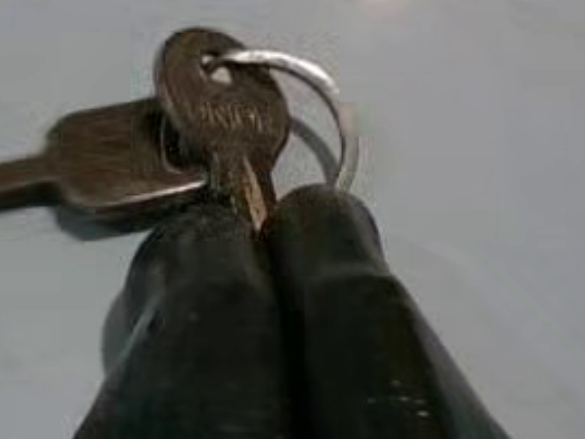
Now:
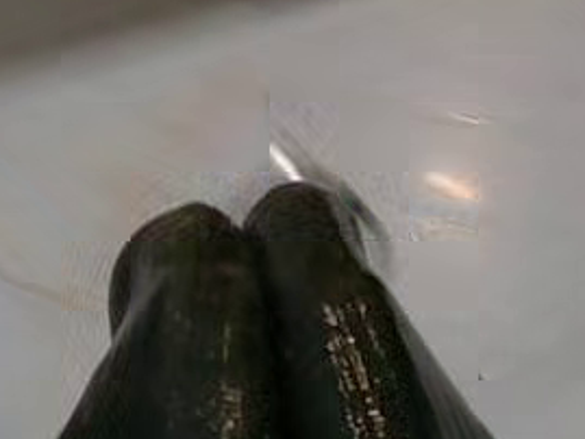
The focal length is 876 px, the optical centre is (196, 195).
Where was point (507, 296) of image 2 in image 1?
out of view
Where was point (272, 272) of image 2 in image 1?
on the gripper
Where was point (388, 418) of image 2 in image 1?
on the gripper
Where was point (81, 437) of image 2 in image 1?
on the gripper
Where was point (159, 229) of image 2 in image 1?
on the gripper
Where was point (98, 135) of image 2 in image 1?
out of view
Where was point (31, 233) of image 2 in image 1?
out of view
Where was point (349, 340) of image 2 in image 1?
on the gripper
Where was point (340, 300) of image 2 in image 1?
on the gripper
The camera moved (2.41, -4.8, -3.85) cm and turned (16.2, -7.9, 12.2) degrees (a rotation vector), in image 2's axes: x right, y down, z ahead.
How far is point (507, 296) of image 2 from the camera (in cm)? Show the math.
Match in image 1: out of view, so can't triangulate
Depth by eye ≈ 20.4 cm
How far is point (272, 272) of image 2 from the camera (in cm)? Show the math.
Match in image 1: it moves with the camera, so can't triangulate
Depth by eye ≈ 7.9 cm
